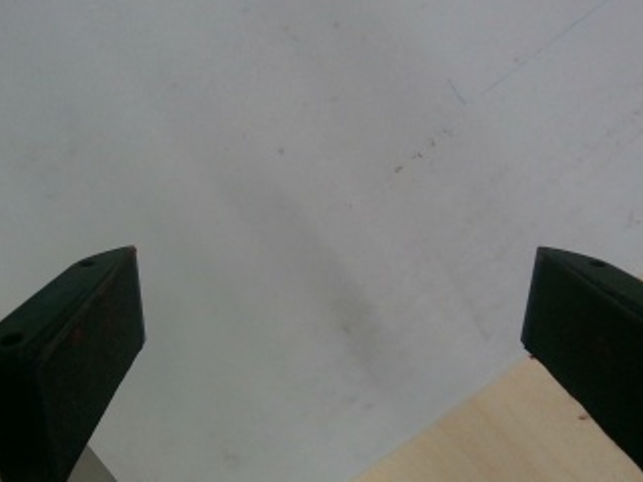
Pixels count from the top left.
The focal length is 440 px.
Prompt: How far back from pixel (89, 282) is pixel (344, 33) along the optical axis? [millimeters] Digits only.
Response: 136

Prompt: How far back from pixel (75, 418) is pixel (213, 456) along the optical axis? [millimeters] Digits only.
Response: 150

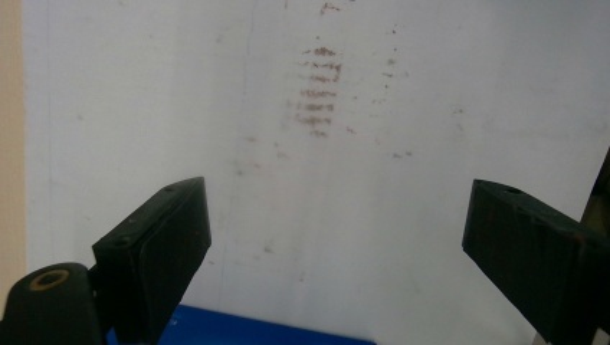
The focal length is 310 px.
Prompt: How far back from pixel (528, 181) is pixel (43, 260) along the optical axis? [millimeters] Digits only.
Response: 62

